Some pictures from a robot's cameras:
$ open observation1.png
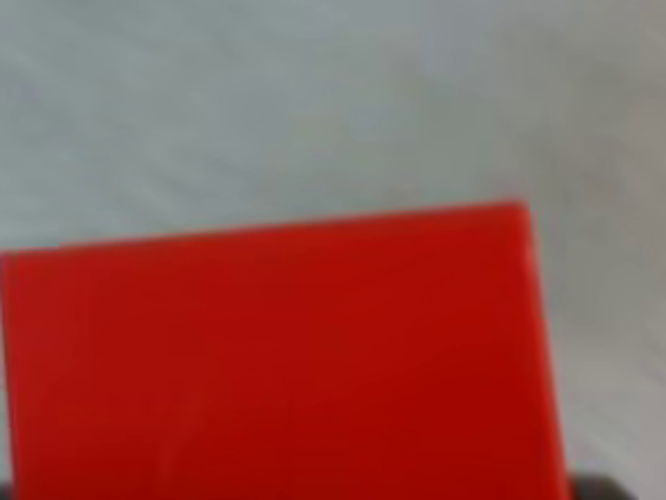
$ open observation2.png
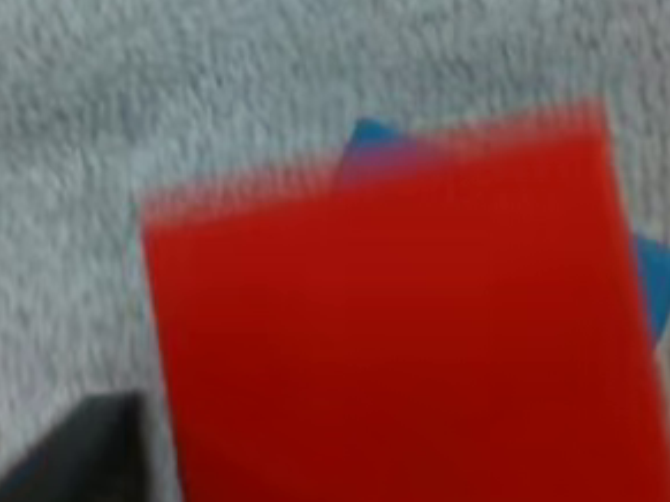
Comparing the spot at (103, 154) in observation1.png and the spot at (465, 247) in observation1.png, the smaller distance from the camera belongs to the spot at (465, 247) in observation1.png.
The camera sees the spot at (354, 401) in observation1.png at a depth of 4.3 inches.
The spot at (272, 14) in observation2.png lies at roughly 7.3 inches from the camera.
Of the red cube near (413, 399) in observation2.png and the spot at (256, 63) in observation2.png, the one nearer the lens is the red cube near (413, 399) in observation2.png.
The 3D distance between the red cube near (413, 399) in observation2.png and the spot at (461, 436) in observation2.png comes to 0.2 inches.
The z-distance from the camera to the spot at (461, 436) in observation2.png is 4.3 inches.
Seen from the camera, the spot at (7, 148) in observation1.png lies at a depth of 13.3 inches.
